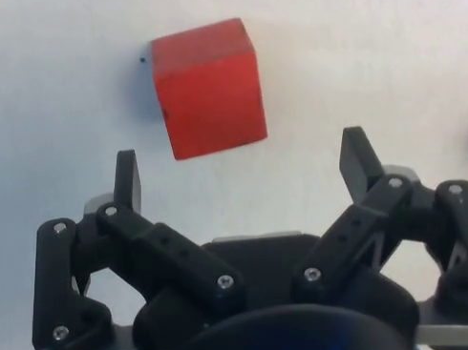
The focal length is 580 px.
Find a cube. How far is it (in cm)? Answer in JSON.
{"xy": [206, 87], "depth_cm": 27.9}
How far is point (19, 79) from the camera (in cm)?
32.8
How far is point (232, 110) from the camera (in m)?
0.29
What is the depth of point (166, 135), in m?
0.35
